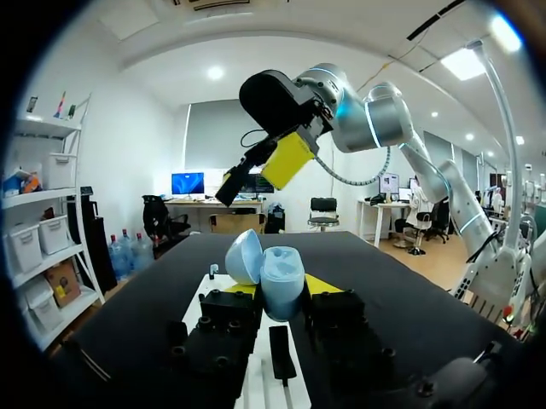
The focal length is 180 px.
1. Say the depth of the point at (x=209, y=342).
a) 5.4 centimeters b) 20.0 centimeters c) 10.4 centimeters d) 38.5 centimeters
a
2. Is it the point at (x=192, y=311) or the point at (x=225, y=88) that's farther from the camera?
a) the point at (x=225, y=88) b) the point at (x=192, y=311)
a
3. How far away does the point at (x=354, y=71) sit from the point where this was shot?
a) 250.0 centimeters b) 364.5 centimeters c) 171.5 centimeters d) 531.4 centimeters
c
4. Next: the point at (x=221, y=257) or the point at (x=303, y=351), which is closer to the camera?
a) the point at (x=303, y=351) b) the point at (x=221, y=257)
a
